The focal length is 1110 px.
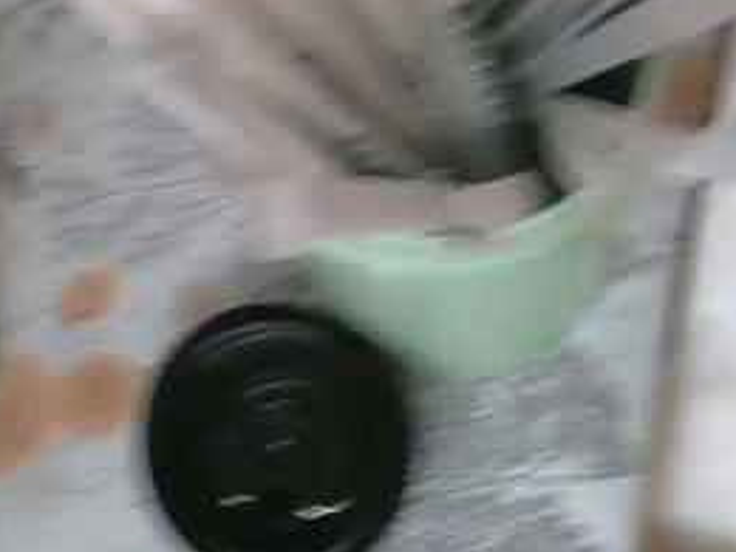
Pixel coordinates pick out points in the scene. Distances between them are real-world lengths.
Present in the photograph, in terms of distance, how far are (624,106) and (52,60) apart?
275 mm

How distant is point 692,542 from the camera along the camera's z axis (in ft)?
1.08

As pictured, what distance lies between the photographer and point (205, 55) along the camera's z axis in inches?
8.20

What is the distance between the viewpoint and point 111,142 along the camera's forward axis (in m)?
0.44

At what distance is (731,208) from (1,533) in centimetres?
27.5

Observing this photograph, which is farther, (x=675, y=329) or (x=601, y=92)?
(x=675, y=329)

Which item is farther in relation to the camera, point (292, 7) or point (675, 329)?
point (675, 329)

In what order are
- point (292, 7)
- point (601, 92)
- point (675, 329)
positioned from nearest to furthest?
point (292, 7), point (601, 92), point (675, 329)

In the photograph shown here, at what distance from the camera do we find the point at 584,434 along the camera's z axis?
384 mm

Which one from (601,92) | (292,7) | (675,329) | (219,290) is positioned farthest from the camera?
(219,290)

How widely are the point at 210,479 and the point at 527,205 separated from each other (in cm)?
17.5

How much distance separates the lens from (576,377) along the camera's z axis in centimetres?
38.9

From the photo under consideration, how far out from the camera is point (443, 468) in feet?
1.27

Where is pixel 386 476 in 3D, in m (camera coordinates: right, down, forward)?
(0.004, 0.062, 0.352)

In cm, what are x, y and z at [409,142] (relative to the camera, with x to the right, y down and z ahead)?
(1.0, -3.4, 28.2)

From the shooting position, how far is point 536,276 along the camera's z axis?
28.1cm

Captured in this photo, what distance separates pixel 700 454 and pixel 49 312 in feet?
0.77

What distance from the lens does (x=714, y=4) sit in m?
0.21

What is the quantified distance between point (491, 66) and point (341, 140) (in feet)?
0.15

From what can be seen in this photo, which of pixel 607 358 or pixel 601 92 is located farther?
pixel 607 358

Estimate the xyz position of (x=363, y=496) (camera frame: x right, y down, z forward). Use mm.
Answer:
(-3, 69, 359)

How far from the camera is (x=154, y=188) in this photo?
42.8cm
